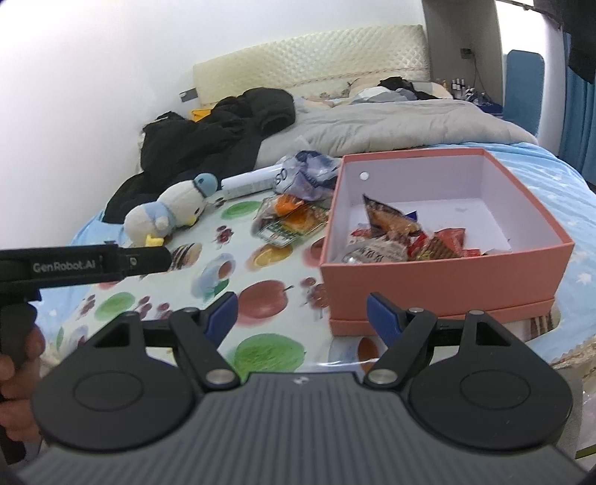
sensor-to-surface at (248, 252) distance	21 inches
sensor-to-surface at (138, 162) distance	70 inches
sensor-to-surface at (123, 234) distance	28 inches
